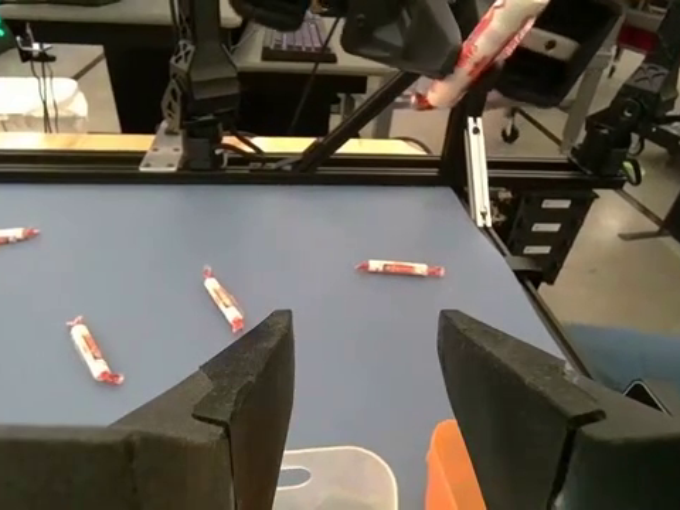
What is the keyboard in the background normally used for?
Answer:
It is normally used for typing text and commands into a computer.
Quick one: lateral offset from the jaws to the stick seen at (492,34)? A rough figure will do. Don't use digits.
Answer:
Right: forty-five millimetres
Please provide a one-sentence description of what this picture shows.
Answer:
The picture shows a robotic workspace with several small red-and-white wrapped rolls on a blue-grey table, another such roll held up by a second gripper, and dark gripper fingers in the foreground above a translucent container and an orange object.
